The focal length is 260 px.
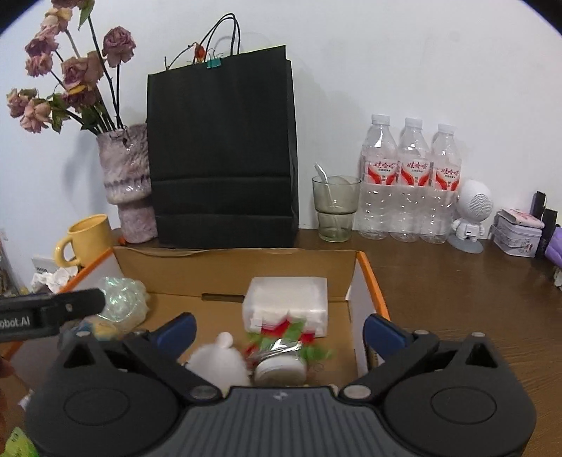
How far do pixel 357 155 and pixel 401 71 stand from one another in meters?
0.19

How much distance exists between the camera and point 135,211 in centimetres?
45.9

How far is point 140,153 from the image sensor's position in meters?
0.41

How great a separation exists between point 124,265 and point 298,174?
1.122 ft

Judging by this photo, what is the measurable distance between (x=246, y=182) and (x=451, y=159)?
0.36m

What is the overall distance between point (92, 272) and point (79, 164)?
0.52m

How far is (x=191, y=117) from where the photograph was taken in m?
0.36

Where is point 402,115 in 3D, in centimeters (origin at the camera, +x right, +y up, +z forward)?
(22.0, 25.2, 39.2)

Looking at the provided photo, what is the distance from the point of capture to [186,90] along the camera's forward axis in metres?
0.34

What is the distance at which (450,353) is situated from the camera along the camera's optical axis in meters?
0.07

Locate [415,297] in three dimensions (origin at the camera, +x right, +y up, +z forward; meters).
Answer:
(0.175, -0.058, 0.309)

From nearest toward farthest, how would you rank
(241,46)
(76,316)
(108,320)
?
(76,316), (108,320), (241,46)

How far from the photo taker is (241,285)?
12.30 inches

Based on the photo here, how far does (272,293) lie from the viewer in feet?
0.87

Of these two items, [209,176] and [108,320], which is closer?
[108,320]

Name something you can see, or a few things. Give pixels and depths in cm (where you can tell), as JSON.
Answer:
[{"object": "red rose", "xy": [281, 334]}, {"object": "black paper bag", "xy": [221, 158], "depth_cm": 37.8}, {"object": "white wall", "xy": [386, 53], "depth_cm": 33.9}]

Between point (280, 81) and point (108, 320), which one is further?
point (280, 81)

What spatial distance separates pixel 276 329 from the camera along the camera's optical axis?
0.787 feet
